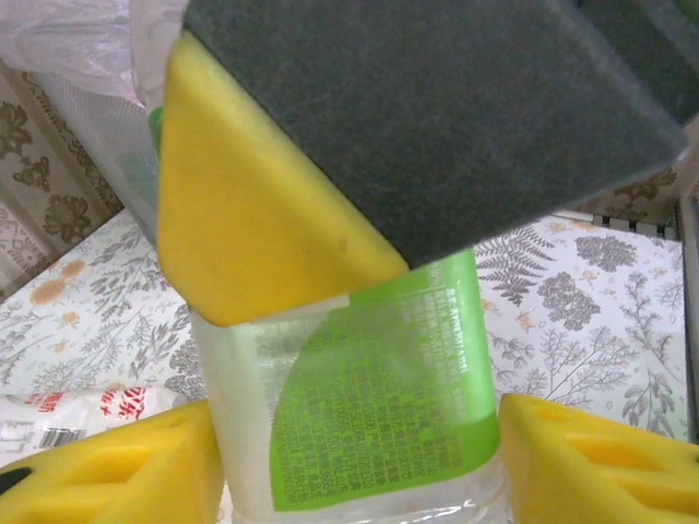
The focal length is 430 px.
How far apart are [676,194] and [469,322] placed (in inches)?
23.50

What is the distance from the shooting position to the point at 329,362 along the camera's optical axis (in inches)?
2.57

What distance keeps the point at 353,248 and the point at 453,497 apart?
0.165ft

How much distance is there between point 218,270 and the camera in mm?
62

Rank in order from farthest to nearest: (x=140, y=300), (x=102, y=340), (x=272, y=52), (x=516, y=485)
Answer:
1. (x=140, y=300)
2. (x=102, y=340)
3. (x=516, y=485)
4. (x=272, y=52)

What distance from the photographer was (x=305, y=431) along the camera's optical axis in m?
0.066

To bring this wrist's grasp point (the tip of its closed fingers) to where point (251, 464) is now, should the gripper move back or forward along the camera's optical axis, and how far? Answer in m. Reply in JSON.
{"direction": "back", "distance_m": 0.025}

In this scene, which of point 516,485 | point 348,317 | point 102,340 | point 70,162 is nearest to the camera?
point 348,317

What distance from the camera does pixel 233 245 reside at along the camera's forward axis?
0.187 feet

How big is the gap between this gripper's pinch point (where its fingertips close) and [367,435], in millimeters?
28

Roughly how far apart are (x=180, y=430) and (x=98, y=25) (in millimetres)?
337

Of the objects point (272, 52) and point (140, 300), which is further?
point (140, 300)

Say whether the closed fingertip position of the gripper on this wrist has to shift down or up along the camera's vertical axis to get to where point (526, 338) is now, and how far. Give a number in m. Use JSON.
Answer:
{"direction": "down", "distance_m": 0.038}

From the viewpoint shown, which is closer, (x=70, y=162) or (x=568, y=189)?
(x=568, y=189)

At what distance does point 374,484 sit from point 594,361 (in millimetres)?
380

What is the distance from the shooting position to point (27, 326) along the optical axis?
1.567 ft

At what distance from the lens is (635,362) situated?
0.373m

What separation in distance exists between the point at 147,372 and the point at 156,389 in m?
0.050

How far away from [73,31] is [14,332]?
1.147 feet

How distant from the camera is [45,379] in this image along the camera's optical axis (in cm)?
42.5

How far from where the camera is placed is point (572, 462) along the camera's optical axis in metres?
0.064

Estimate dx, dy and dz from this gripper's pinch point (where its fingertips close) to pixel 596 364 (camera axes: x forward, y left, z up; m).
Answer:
(0.282, -0.215, -0.056)

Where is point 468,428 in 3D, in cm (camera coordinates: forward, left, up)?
(7.0, -1.9, -2.8)

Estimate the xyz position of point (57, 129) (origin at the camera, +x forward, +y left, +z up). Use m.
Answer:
(0.551, 0.387, 0.174)

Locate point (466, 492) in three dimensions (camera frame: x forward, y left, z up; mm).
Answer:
(73, -20, -40)

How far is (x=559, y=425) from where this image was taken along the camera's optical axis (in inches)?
2.96

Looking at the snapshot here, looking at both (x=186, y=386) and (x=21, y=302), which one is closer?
(x=186, y=386)
